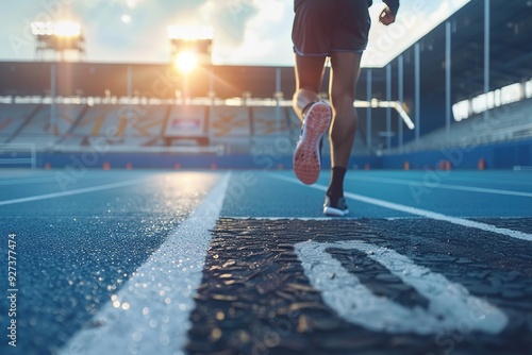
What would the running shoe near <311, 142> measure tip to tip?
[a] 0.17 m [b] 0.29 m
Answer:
[b] 0.29 m
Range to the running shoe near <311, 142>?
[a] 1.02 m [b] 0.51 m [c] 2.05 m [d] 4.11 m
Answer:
[c] 2.05 m
